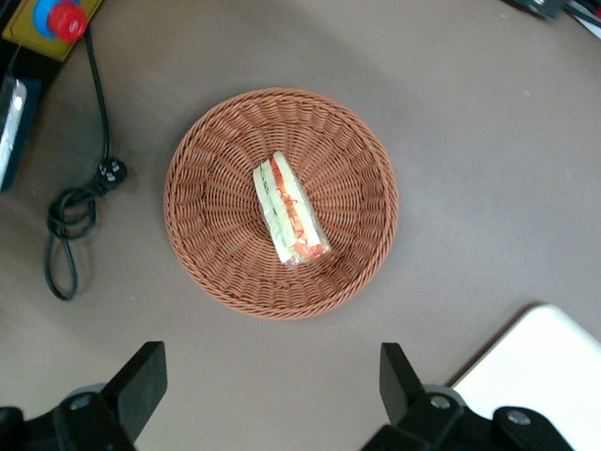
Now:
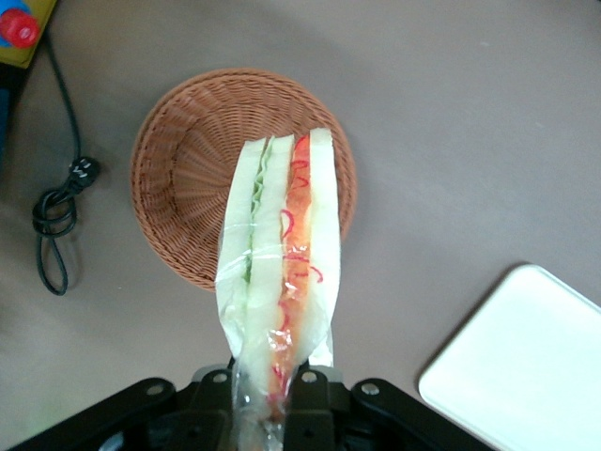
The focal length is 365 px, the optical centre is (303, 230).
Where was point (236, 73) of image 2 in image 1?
[291, 94]
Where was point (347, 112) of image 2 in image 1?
[390, 142]
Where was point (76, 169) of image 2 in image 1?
[104, 171]
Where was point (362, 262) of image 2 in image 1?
[387, 291]
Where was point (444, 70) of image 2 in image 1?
[487, 113]
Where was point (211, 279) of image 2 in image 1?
[238, 298]
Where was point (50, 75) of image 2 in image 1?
[85, 70]
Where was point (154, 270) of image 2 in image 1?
[172, 282]
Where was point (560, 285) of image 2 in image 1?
[571, 326]
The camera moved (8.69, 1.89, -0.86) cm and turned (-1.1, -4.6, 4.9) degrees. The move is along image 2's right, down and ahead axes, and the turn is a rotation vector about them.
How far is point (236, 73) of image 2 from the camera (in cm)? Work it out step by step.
Match in image 1: (291, 94)
Lens distortion: small
With the camera's turn undone = (291, 94) rotated by (1.1, 4.6, -4.9) degrees = (308, 86)
Shift in x = 308 - 236 = 72 px
Pixels from centre = 308 - 303 = 5 px
Depth = (focal length · move right - pixels from centre · move ahead) / shift = (365 · 8.69 - 5 · (-0.86)) / 72 = (3171.85 - (-4.3)) / 72 = 3176.15 / 72 = 44.1 cm
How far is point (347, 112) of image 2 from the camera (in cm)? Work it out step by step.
Match in image 1: (390, 142)
Lens distortion: small
With the camera's turn undone = (390, 142) rotated by (1.1, 4.6, -4.9) degrees = (414, 124)
Shift in x = 414 - 347 = 67 px
Pixels from centre = 414 - 303 = 111 px
Depth = (focal length · move right - pixels from centre · move ahead) / shift = (365 · 8.69 - 111 · (-0.86)) / 67 = (3171.85 - (-95.46)) / 67 = 3267.31 / 67 = 48.8 cm
